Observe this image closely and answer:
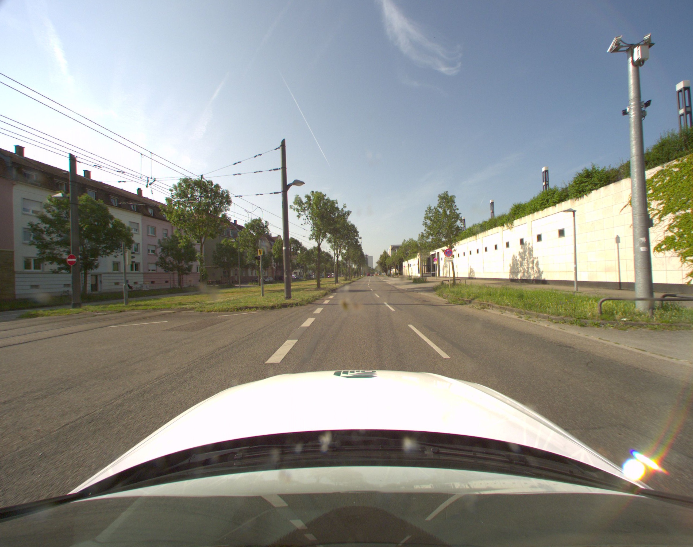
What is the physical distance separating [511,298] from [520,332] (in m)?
4.35

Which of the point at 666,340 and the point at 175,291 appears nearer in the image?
the point at 666,340

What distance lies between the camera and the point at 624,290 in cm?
1395

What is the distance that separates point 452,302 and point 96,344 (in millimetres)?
13479

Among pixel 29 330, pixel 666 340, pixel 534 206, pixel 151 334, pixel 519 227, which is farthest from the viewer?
pixel 519 227

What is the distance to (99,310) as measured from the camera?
13.2 meters

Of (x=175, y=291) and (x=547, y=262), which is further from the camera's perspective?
(x=175, y=291)

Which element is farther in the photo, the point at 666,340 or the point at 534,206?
the point at 534,206

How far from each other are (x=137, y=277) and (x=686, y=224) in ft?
185

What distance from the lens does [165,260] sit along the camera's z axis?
39.9 meters

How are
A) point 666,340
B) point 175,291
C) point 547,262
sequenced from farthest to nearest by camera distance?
point 175,291 → point 547,262 → point 666,340

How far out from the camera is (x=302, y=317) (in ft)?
31.1

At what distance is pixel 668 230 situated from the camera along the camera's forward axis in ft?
38.5

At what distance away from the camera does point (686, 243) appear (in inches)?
437

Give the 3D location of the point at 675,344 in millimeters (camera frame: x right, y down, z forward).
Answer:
(6355, 1412, 5085)

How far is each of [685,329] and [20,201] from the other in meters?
48.3

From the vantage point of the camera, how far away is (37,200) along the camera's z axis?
28709mm

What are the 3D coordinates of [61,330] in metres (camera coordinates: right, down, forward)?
(-8.90, 1.76, 7.96)

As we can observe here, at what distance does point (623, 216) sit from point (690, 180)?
314 cm

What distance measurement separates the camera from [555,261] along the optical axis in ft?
62.5

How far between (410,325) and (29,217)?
4240 centimetres

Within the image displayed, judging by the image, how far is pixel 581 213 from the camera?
16.5 meters

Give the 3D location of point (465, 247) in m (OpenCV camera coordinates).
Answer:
(16.32, -3.42, 37.12)
